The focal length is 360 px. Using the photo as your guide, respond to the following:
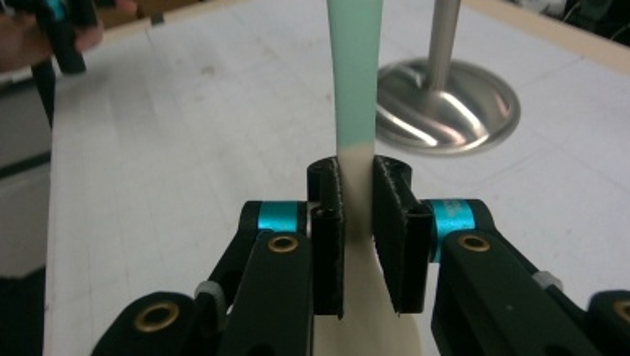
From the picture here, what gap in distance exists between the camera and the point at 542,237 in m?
0.22

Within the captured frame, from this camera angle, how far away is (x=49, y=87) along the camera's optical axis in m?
0.43

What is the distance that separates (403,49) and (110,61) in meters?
0.37

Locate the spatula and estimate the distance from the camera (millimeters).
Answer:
(358, 69), 89 millimeters

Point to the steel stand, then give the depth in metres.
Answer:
(449, 102), 0.314 metres

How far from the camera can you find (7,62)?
349 millimetres

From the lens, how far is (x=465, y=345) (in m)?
0.06

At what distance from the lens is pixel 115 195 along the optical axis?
29.0 cm

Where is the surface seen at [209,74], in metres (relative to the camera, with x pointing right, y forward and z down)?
(-0.120, 0.406, -0.119)

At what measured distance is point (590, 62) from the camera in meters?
0.34

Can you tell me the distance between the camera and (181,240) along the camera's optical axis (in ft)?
0.82

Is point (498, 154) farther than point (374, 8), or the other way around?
point (498, 154)

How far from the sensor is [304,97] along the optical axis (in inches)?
14.02

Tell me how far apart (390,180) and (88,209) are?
27.8 centimetres

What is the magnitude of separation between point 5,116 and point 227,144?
6.099ft

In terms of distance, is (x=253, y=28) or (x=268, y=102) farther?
(x=253, y=28)

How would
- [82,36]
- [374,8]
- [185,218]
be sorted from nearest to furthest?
[374,8]
[185,218]
[82,36]

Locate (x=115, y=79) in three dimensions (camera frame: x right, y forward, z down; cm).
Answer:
(-23.9, 42.4, -11.8)

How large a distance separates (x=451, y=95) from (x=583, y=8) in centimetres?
146.7
